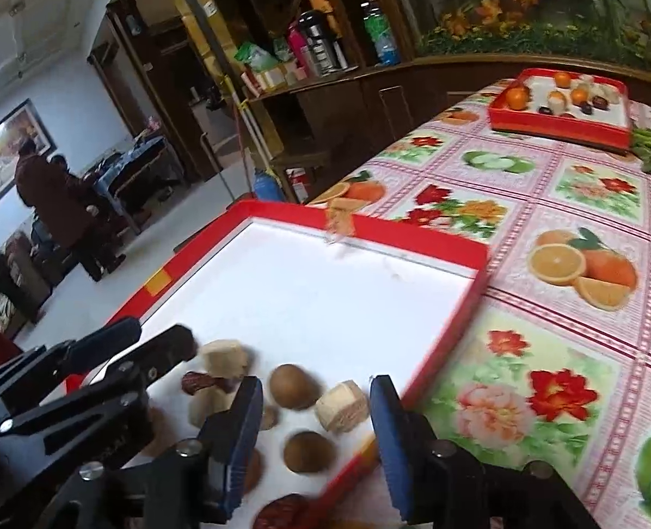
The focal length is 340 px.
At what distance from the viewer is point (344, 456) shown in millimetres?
137

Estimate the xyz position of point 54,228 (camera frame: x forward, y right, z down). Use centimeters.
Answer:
(210.2, -222.9, -37.3)

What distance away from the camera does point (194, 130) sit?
3257 mm

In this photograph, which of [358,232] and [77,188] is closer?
[358,232]

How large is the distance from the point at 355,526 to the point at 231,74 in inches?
85.19

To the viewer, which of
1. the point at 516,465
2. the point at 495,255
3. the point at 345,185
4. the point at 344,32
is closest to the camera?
the point at 516,465

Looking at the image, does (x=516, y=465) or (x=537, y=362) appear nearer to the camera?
(x=516, y=465)

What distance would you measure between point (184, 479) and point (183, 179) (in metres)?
3.958

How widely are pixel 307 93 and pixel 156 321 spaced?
1.528 meters

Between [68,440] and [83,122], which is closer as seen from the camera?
[68,440]

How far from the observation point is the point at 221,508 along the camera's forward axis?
0.194ft

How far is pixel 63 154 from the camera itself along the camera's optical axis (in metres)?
3.353

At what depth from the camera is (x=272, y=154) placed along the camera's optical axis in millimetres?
2066

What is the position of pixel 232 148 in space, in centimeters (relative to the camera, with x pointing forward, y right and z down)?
(390.2, -113.9, -146.1)

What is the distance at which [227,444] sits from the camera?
0.252ft

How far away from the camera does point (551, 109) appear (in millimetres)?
347

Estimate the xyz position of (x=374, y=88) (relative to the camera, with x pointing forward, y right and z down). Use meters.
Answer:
(1.299, 0.214, -0.762)

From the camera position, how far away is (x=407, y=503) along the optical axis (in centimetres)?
6.2

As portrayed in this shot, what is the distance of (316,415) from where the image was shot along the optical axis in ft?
0.519

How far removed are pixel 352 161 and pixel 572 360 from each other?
1299mm

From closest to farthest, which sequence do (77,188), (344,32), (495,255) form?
(495,255) < (344,32) < (77,188)

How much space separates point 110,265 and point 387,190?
3.097 metres

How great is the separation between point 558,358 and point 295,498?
15.1 cm
